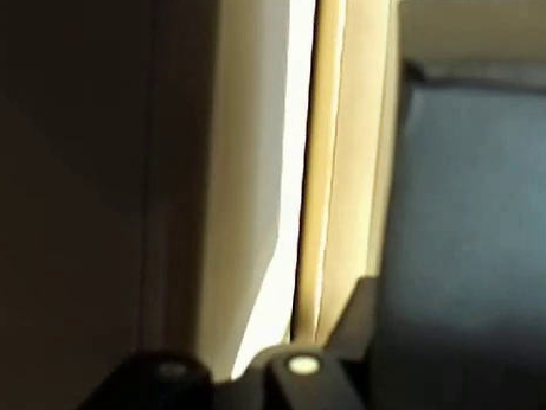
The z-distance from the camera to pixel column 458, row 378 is 4.7 inches.
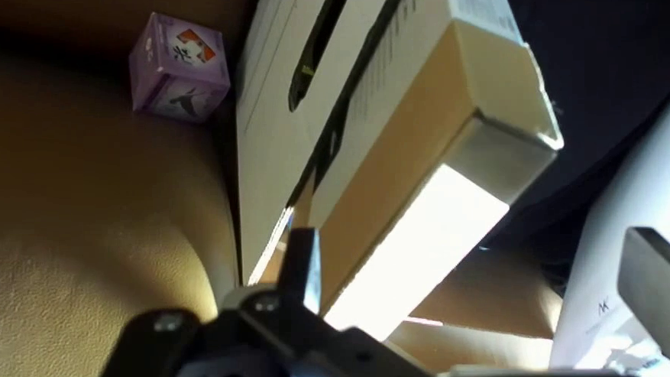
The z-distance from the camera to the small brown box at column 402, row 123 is 7.5 inches.
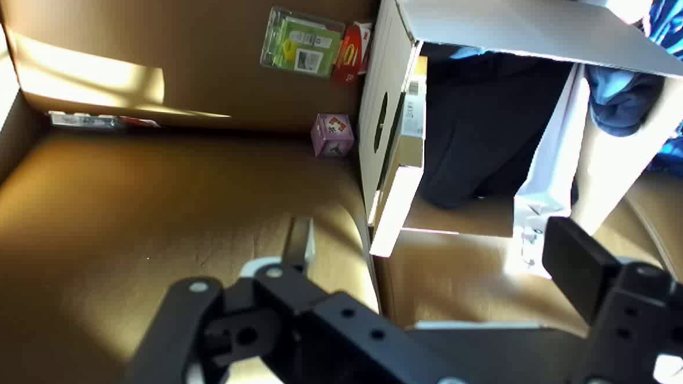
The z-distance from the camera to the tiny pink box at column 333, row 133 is 31.6 inches.
